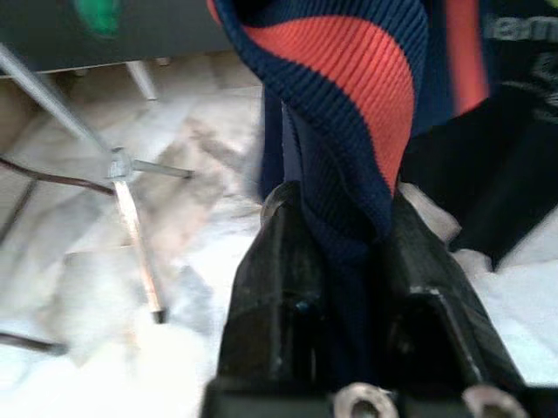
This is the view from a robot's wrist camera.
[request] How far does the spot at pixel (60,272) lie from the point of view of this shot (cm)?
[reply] 94.0 centimetres.
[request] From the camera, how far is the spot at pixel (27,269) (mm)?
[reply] 959 millimetres.
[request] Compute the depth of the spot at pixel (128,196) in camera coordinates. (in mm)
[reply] 761 millimetres.
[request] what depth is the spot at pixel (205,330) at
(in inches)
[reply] 31.3 inches.
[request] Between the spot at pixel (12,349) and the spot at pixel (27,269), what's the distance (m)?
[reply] 0.216 metres.
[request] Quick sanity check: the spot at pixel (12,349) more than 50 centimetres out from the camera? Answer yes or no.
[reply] Yes.
